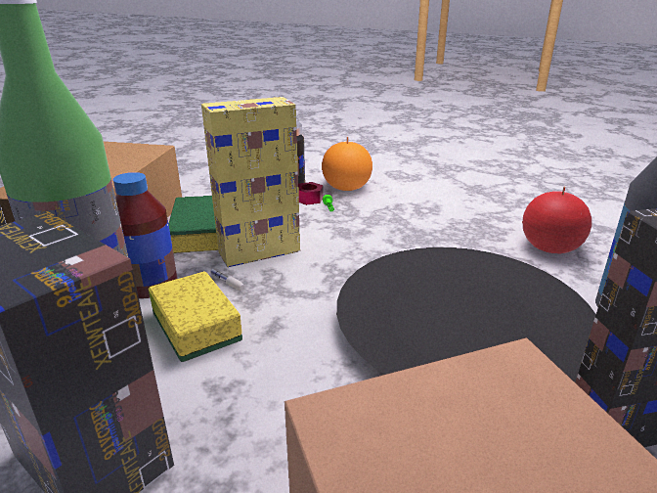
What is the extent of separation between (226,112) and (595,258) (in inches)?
18.58

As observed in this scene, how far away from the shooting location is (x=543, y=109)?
1316mm

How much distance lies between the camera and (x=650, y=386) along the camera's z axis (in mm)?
337

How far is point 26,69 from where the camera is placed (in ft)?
1.226

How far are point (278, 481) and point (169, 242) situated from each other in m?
0.289

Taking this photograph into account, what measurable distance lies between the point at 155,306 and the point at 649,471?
0.414 metres

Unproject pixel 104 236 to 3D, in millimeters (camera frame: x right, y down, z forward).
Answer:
(-185, -9, 433)

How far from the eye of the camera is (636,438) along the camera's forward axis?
362 millimetres

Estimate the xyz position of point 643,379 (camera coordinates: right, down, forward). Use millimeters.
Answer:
(211, 89, 331)

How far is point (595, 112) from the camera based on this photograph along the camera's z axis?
1284mm

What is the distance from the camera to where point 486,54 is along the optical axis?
2.201 m

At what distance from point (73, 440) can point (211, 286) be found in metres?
0.230

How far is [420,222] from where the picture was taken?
28.02 inches

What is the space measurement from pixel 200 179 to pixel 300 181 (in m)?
0.175

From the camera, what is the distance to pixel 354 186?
78.7 centimetres

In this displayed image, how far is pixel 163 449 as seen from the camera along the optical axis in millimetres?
352

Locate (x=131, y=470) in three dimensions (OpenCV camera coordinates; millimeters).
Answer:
(-126, 143, 335)
